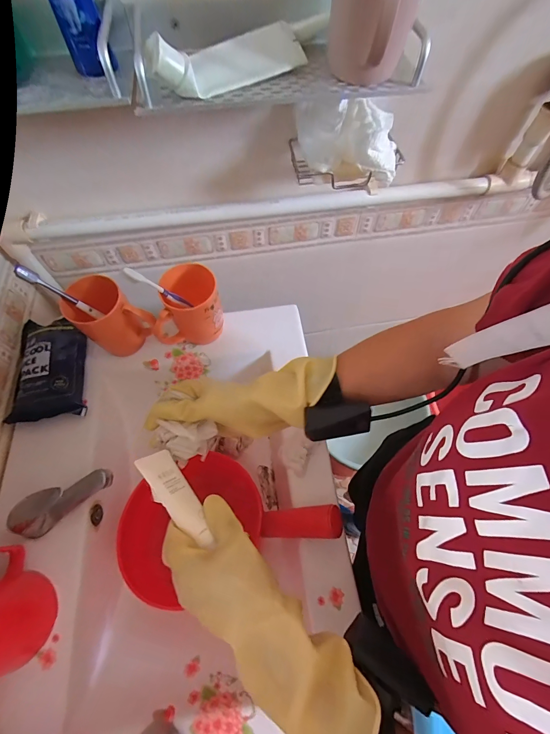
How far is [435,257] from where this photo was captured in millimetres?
706

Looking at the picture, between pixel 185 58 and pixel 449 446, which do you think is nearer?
pixel 449 446

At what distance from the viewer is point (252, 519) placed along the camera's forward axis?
42.4 centimetres

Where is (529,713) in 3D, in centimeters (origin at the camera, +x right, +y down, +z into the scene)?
(11.5, 15.7, 14.3)

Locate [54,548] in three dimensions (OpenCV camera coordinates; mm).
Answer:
(-280, 231, 407)

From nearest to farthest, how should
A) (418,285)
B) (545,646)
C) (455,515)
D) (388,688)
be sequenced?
(545,646) < (455,515) < (388,688) < (418,285)

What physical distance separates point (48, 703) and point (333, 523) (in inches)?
14.13

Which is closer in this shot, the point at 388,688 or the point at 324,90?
the point at 388,688

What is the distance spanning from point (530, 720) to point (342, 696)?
136mm

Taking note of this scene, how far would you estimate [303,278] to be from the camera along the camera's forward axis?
71.1 cm

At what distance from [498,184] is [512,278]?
44.6cm

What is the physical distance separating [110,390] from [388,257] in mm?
609

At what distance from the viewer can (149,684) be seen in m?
0.371

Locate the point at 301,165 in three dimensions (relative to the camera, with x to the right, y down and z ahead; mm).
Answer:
(36, -278, 451)

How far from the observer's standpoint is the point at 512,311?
0.224 meters

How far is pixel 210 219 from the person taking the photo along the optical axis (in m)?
0.526

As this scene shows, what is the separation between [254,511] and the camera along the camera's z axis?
0.425 meters

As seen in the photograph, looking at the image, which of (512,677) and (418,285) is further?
(418,285)

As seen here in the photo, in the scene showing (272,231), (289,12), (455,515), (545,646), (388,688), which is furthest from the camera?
(272,231)

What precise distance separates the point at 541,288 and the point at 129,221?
0.523 m

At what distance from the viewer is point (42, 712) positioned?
335 mm

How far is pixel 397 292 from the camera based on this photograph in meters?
0.769

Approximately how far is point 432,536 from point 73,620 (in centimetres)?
42.7
